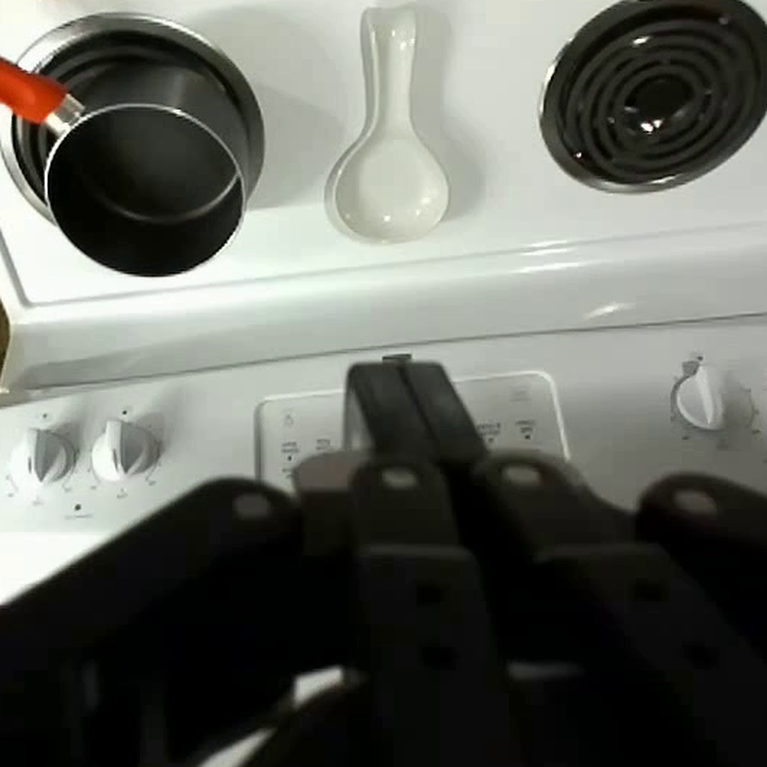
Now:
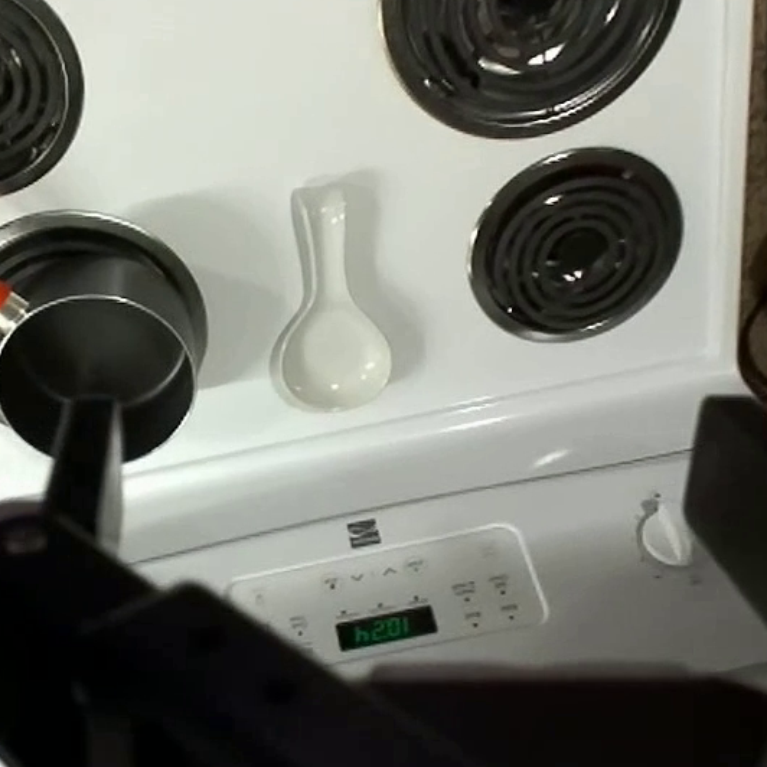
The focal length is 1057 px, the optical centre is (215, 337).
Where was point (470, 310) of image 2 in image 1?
[537, 152]
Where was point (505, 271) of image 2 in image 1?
[578, 114]
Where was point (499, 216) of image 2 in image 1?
[580, 54]
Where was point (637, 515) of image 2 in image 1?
[676, 375]
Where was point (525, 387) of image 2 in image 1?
[585, 236]
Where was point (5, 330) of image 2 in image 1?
[59, 133]
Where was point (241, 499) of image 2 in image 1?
[283, 322]
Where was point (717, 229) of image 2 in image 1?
out of view
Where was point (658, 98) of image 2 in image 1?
out of view
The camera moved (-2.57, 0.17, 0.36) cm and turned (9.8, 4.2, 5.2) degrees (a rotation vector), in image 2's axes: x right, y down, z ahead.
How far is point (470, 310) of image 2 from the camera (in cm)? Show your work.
Same point in image 1: (537, 152)
Lens distortion: small
With the camera's turn undone = (537, 152) rotated by (-9.8, -4.2, -5.2) degrees = (440, 312)
Disparity in x = 440 - 470 = -30 px
Pixels from centre = 440 - 215 = 225 px
Depth = (focal length * move right - pixels from centre * move ahead) / disparity = (1057 * (-2.57) - 225 * 0.36) / (-30) = (-2716.49 - 81) / (-30) = -2797.49 / (-30) = 93.2 cm
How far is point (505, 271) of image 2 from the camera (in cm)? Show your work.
Same point in image 1: (578, 114)
Lens distortion: small
With the camera's turn undone = (578, 114) rotated by (-9.8, -4.2, -5.2) degrees = (474, 274)
Disparity in x = 474 - 505 = -31 px
Pixels from centre = 474 - 215 = 259 px
Depth = (focal length * move right - pixels from centre * move ahead) / disparity = (1057 * (-2.57) - 259 * 0.36) / (-31) = (-2716.49 - 93.24) / (-31) = -2809.73 / (-31) = 90.6 cm
